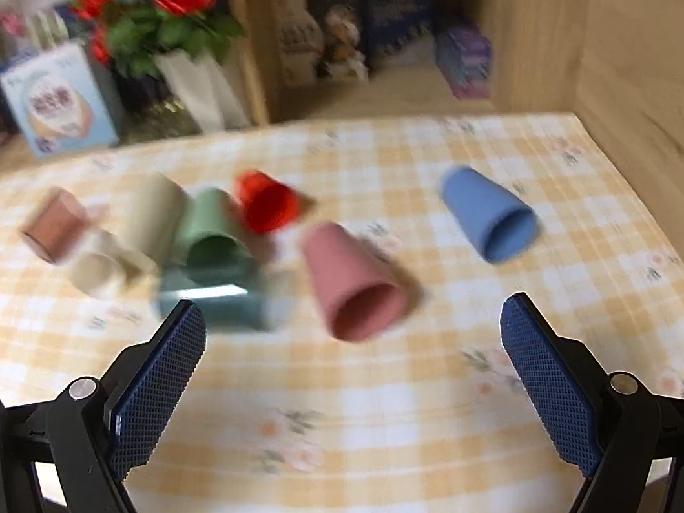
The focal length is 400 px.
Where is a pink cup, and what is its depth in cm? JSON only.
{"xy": [352, 280], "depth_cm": 31.9}
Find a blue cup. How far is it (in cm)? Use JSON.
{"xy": [489, 213], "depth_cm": 37.6}
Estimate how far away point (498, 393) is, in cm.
29.3
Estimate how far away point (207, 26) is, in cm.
51.6
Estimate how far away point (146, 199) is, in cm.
44.0
